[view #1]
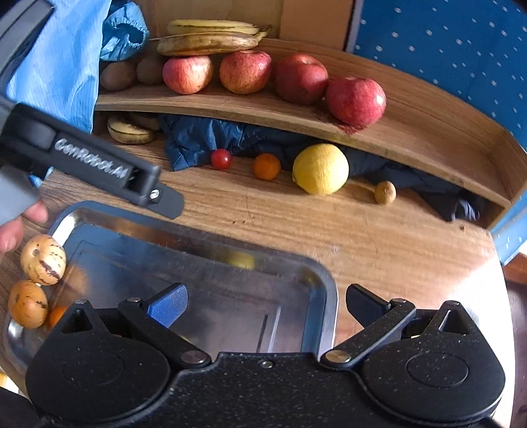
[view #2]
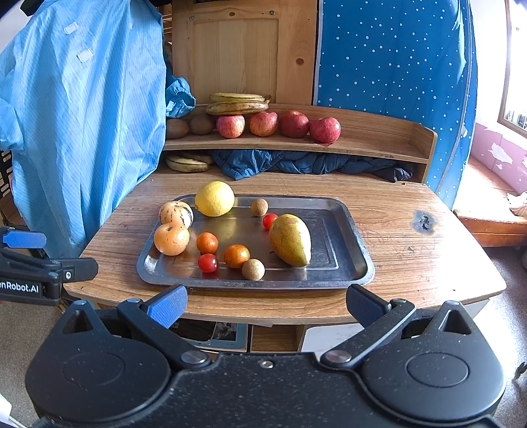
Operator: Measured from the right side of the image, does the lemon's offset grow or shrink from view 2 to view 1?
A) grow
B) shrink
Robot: B) shrink
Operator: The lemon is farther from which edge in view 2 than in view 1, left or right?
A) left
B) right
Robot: B) right
